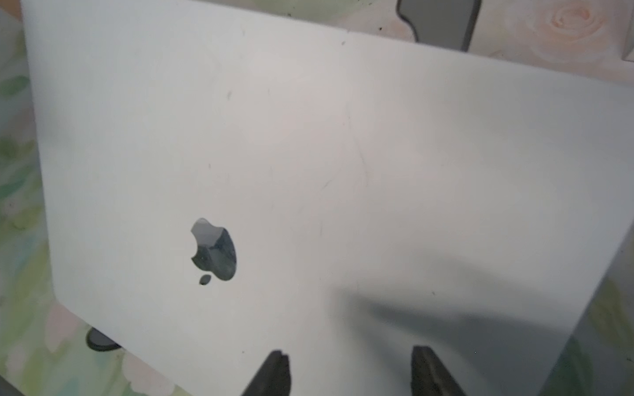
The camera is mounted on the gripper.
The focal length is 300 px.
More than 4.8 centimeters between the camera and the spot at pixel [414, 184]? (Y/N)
Y
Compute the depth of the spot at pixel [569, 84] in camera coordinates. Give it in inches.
3.1 inches
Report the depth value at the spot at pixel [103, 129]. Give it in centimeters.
18.0 centimeters
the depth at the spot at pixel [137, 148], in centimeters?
17.1 centimeters
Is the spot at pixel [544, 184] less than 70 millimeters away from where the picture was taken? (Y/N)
N
